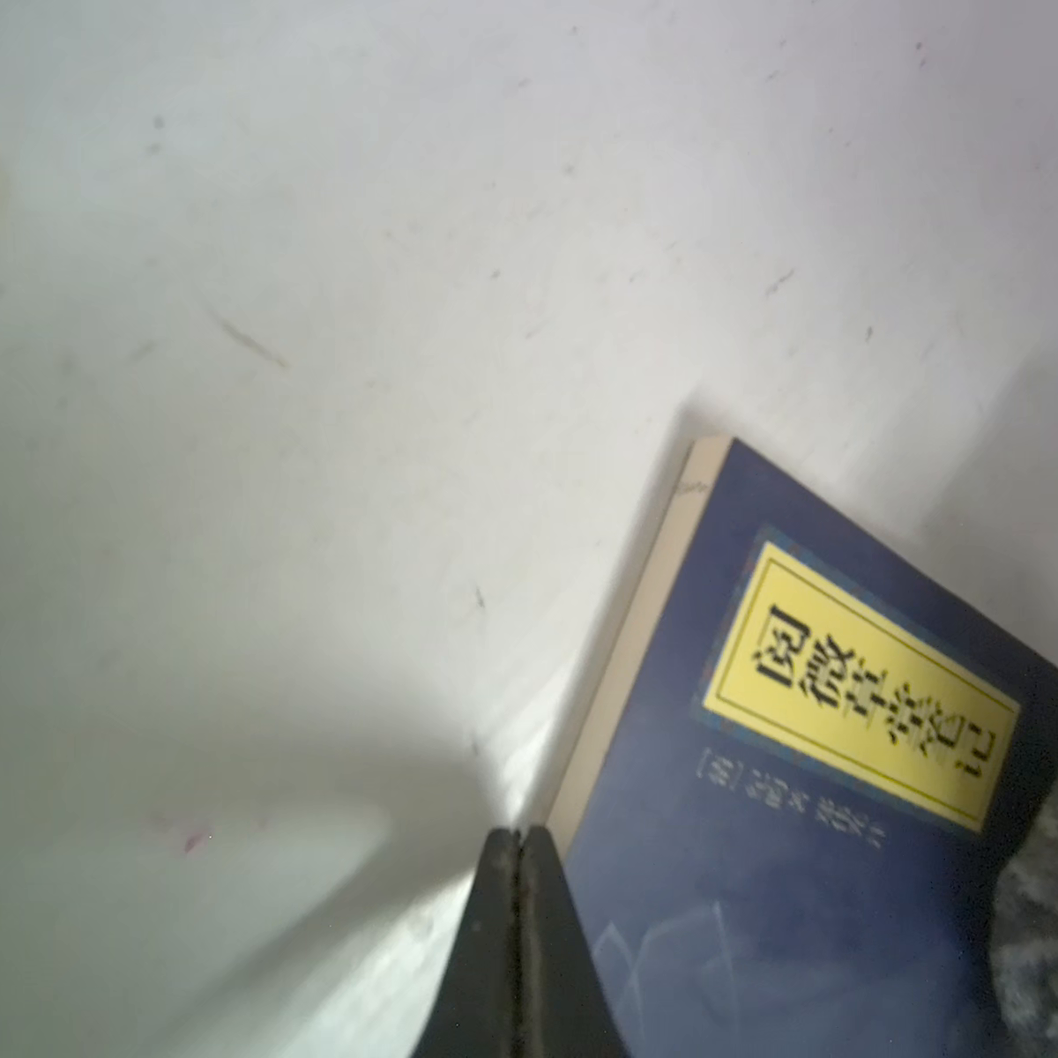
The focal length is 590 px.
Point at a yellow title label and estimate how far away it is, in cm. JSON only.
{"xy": [829, 681], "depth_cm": 11.1}
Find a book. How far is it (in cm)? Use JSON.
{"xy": [823, 743], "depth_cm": 11.1}
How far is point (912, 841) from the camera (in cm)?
12.4
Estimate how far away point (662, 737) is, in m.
0.098
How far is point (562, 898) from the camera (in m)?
0.077
